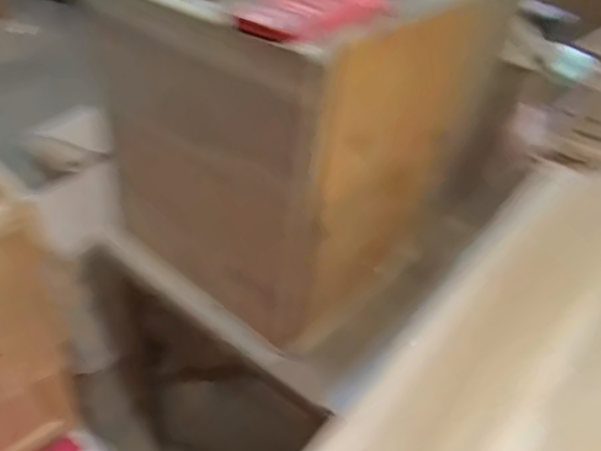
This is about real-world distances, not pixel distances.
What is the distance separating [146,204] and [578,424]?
0.54 metres

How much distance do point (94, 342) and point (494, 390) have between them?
741mm

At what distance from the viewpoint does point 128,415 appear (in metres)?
1.12

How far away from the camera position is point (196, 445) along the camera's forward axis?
1161mm

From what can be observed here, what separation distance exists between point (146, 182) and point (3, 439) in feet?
1.31

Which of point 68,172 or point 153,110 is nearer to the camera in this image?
point 153,110

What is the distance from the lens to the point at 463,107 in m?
0.83

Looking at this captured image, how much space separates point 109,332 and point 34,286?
279 mm

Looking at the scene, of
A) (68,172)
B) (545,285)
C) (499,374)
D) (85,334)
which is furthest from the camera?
(68,172)

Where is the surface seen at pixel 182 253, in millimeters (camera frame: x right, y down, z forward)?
(-161, 38, 666)

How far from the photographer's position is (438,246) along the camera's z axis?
793 mm

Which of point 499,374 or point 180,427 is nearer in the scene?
point 499,374

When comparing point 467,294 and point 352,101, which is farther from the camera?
point 467,294

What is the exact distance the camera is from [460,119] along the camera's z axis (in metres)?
0.85

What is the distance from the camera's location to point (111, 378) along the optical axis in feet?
3.68

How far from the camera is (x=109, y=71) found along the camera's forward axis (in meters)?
0.57

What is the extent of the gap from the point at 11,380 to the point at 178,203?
0.33 metres

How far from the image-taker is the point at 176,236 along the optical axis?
0.66m

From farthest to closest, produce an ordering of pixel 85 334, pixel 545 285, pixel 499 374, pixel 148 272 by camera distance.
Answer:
pixel 85 334
pixel 148 272
pixel 499 374
pixel 545 285

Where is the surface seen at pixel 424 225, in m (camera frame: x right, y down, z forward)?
(0.189, 0.001, 0.781)

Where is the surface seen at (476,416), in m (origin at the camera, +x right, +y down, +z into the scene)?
(0.178, 0.195, 0.512)

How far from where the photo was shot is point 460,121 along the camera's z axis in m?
0.85

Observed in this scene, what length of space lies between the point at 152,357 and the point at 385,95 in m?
0.71
